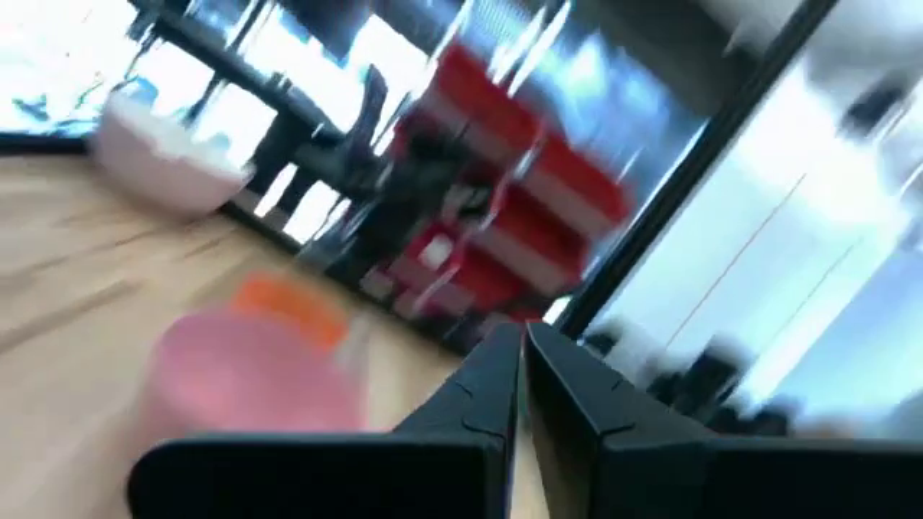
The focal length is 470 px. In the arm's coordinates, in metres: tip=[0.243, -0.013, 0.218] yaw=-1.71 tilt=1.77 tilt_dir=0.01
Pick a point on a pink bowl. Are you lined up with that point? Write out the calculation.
Pink bowl: pixel (238, 379)
Going straight down, the gripper lands: below the image
Offset right in the image ≈ -0.097 m
Offset up in the image ≈ 0.244 m
Image right, in the arm's axes = (cos(yaw), sin(yaw)) = (cos(-1.71), sin(-1.71)) = (-0.139, -0.990)
Image up, in the arm's axes = (-sin(yaw), cos(yaw)) = (0.990, -0.139)
Move = offset right * image right + offset up * image up = -0.097 * (-0.139, -0.990) + 0.244 * (0.990, -0.139) = (0.255, 0.062) m
New position = tip + move = (0.243, -0.013) + (0.255, 0.062) = (0.498, 0.049) m
Length of the move = sqrt(0.255^2 + 0.062^2) = 0.262 m
Lined up (within 0.02 m)? 0.262 >= 0.02, so no
